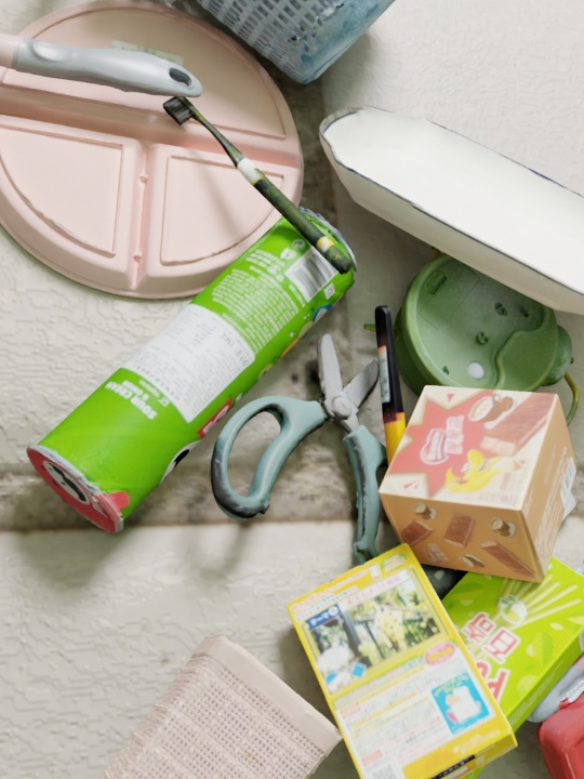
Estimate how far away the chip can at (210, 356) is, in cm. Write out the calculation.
Opposite edges: (308, 243), (63, 501)
Actual size across the view ≈ 22.6 cm
Size in the image = √((308 − 63)² + (501 − 243)²) = 356 px
Focal length ≈ 990 px
Depth = focal length × actual size ÷ size in the image = 990 × 22.6 ÷ 356 = 62.8 cm
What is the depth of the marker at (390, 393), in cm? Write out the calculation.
Opposite edges: (380, 305), (396, 451)
Actual size across the view ≈ 9.8 cm
Size in the image = √((396 − 380)² + (451 − 305)²) = 147 px
Depth = focal length × actual size ÷ size in the image = 990 × 9.8 ÷ 147 = 66.0 cm
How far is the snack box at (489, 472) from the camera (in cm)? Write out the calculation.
Opposite edges: (380, 483), (573, 483)
Actual size across the view ≈ 12.4 cm
Size in the image = 573 − 380 = 193 px
Depth = focal length × actual size ÷ size in the image = 990 × 12.4 ÷ 193 = 63.6 cm
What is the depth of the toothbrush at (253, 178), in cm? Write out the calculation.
Opposite edges: (170, 99), (348, 272)
Actual size across the view ≈ 16.3 cm
Size in the image = √((348 − 170)² + (272 − 99)²) = 248 px
Depth = focal length × actual size ÷ size in the image = 990 × 16.3 ÷ 248 = 65.1 cm
